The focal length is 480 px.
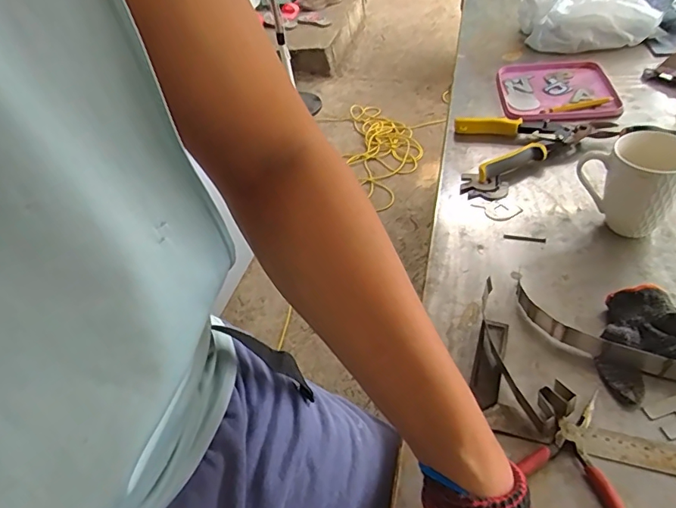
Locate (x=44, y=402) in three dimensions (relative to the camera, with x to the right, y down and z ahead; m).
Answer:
(-0.125, 0.064, 0.218)

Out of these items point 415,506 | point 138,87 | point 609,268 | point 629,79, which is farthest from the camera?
point 629,79

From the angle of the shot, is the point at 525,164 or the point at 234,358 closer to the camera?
the point at 234,358

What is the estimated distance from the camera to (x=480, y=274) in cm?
54.6

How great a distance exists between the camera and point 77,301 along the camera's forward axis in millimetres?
214

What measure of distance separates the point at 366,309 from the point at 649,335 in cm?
30.3

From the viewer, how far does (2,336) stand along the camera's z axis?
203 mm

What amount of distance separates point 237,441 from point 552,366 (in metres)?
0.296

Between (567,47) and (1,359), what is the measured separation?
103.6 cm

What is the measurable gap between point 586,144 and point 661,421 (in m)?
0.448

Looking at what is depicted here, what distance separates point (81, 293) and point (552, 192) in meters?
0.591

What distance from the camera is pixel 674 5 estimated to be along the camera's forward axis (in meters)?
0.923

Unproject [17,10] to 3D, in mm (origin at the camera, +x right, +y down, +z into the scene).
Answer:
(-112, -86, 181)

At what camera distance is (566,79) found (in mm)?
834

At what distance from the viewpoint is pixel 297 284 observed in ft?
1.080

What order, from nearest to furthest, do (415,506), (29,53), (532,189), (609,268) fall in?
(29,53) < (415,506) < (609,268) < (532,189)

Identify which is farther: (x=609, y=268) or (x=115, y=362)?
(x=609, y=268)

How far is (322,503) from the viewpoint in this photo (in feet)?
1.272

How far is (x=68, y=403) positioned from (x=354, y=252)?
16.7 centimetres

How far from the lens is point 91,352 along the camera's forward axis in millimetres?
223

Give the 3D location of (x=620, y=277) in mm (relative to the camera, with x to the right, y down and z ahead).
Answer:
(313, 26, 509)

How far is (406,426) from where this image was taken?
295 mm
